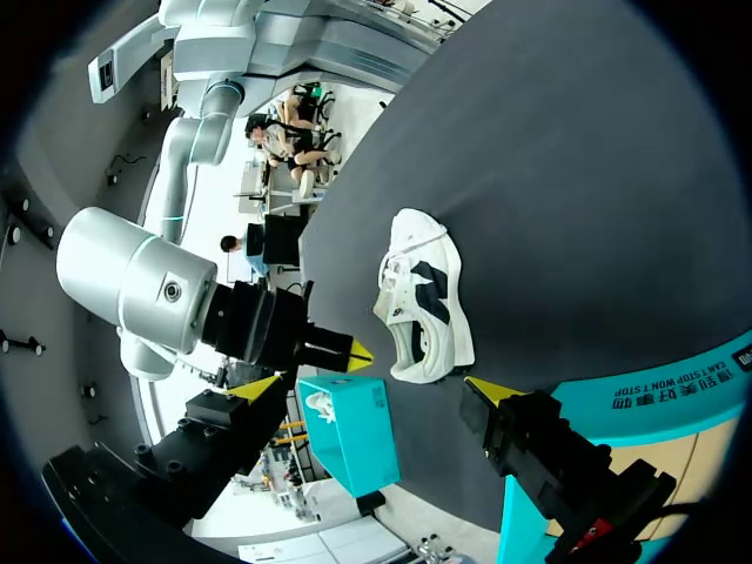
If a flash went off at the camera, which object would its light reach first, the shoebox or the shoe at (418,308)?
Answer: the shoe
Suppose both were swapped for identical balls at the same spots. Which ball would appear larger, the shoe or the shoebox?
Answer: the shoe
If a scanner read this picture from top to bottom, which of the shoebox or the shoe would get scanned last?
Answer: the shoebox
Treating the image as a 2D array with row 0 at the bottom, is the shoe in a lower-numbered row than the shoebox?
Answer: no
